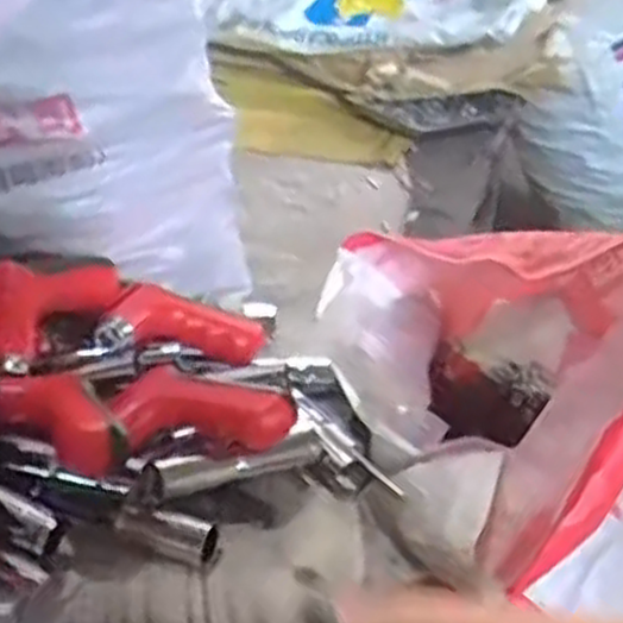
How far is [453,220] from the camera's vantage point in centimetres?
118.4

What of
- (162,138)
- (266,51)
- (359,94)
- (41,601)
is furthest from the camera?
(266,51)

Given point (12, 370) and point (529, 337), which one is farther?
point (529, 337)

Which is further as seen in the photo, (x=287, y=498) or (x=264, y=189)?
(x=264, y=189)

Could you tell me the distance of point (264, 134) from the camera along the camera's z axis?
58.23 inches

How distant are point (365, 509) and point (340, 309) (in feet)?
0.579

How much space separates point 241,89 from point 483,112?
18.42 inches

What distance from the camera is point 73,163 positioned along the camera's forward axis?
746mm

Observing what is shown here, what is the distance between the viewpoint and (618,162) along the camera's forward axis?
2191 mm

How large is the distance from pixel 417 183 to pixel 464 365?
0.936ft

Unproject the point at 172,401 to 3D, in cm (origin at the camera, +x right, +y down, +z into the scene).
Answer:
(-9.0, 5.8, 61.8)

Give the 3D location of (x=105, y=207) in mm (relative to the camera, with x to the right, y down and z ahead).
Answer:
(-171, -86, 777)

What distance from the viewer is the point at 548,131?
7.241 ft

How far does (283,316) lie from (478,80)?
94.7 cm

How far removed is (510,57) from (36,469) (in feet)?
4.293

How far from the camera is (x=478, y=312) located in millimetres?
934

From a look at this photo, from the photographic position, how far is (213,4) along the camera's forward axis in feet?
5.946

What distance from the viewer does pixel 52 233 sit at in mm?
768

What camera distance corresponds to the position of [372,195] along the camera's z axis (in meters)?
1.251

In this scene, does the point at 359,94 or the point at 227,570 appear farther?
the point at 359,94

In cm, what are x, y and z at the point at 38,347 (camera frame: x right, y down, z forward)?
(-19.5, 2.6, 67.2)

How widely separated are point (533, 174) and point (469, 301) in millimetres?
1423

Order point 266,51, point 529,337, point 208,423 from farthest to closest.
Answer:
point 266,51, point 529,337, point 208,423
